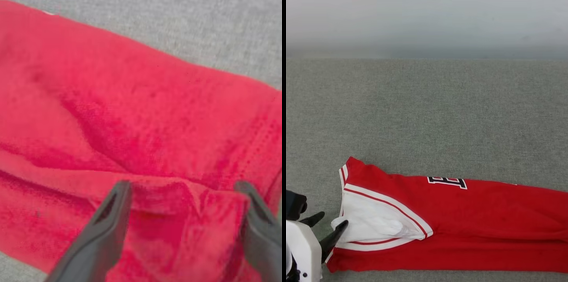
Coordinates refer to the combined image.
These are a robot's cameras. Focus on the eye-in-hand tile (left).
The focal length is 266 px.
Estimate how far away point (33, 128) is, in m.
0.144
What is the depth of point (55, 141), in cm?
14.2
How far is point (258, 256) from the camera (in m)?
0.082
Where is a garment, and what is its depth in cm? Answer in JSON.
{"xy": [105, 99], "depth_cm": 14.0}
